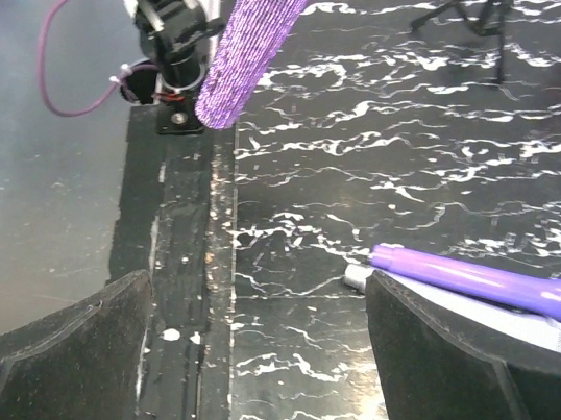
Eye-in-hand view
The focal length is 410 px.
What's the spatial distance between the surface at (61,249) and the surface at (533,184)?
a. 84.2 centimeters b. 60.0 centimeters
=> b.
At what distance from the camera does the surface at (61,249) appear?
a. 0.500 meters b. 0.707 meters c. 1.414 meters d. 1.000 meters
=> a.
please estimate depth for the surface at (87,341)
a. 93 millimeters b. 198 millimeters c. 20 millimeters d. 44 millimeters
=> a.
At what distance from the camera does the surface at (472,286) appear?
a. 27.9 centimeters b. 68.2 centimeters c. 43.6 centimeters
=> c.
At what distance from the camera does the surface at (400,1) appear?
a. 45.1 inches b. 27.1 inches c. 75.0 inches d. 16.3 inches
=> b.
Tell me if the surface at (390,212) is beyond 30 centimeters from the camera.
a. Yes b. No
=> a.
